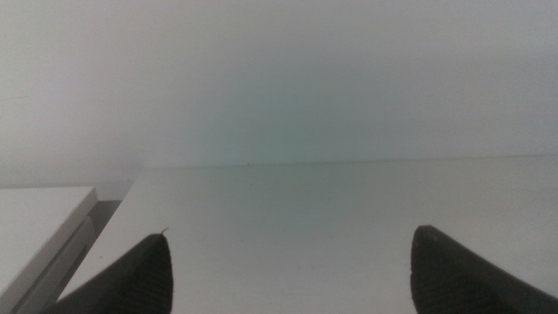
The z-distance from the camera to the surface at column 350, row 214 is fifty-one centimetres.
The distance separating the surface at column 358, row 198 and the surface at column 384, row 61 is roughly twenty-one centimetres.
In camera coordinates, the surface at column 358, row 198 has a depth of fifty-five centimetres.
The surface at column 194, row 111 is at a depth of sixty-two centimetres.
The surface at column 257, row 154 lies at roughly sixty-six centimetres from the camera.
